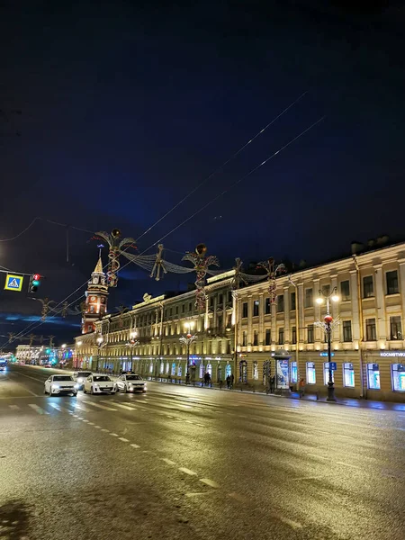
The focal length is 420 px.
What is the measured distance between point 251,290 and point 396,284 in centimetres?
1998

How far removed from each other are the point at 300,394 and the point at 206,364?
2722 cm

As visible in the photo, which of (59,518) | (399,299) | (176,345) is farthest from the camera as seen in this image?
(176,345)

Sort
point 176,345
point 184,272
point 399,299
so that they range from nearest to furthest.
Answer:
1. point 184,272
2. point 399,299
3. point 176,345

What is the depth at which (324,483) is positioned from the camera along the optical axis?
7270 millimetres

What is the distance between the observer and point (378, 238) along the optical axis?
37125 millimetres

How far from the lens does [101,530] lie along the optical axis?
16.9ft

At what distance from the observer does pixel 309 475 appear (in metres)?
7.80

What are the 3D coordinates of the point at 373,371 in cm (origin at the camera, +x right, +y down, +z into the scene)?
(1374, 816, 3409)

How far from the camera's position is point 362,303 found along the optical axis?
118ft

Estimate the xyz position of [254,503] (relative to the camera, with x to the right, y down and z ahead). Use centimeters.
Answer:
(75, 338, 612)

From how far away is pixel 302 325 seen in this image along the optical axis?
4212 cm

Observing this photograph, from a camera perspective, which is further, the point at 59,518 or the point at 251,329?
the point at 251,329

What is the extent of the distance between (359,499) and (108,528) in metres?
3.71

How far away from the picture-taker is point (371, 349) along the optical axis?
34219mm

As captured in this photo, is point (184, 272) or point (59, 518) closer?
point (59, 518)

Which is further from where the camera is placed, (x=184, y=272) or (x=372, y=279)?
(x=372, y=279)

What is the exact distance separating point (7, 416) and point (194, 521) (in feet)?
45.6

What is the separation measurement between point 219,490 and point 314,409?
17929 mm

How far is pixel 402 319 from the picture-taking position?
32.4m

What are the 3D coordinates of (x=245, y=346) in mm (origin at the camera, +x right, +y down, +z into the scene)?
(5156, 9281, 51031)

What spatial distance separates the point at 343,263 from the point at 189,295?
32.2m

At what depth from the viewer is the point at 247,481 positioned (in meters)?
7.33
